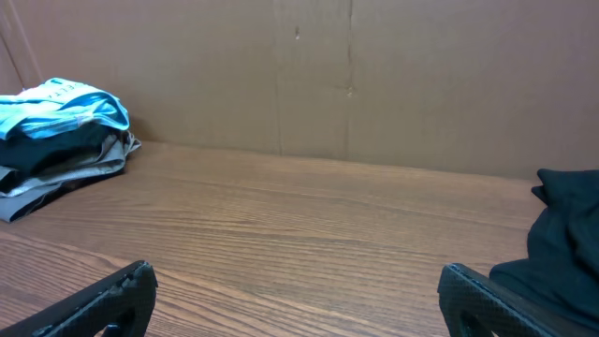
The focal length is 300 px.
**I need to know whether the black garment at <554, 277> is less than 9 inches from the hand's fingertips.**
no

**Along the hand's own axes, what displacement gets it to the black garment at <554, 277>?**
10.8 inches right, 6.7 inches down, 6.9 inches forward

